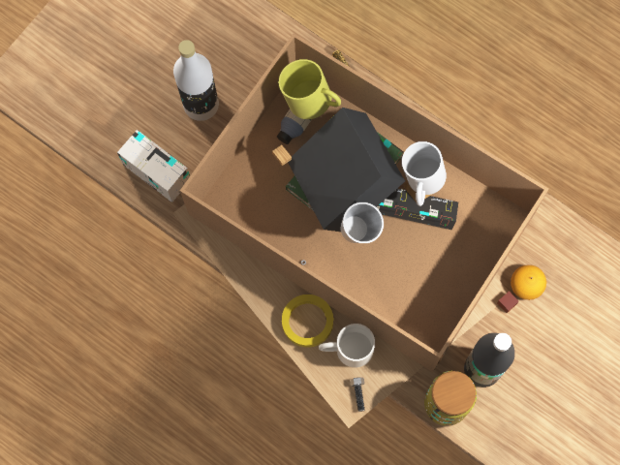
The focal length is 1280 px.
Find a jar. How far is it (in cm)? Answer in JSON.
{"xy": [449, 398], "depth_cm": 241.0}
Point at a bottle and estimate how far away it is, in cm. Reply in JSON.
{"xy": [489, 359], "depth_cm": 236.2}
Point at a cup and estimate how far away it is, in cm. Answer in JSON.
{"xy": [361, 223], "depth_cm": 252.8}
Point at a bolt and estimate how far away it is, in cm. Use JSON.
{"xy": [358, 391], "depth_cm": 255.0}
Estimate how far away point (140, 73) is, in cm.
275.5
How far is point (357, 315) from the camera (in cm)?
252.4
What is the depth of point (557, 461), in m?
2.528
